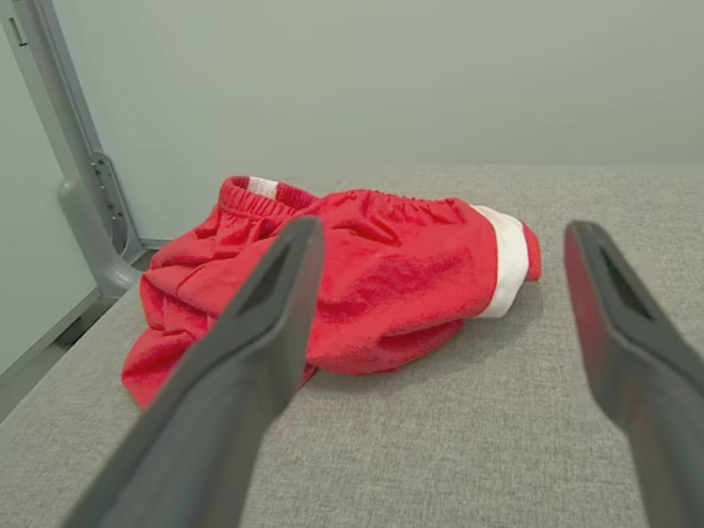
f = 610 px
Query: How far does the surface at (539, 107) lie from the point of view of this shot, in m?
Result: ~0.705 m
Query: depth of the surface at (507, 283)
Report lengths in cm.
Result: ~27.1 cm
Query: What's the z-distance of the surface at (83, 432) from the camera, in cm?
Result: ~30.3 cm
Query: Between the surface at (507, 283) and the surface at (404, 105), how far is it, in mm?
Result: ~530 mm
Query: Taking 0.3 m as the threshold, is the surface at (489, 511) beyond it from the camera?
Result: no
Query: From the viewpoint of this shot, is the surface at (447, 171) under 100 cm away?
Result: yes
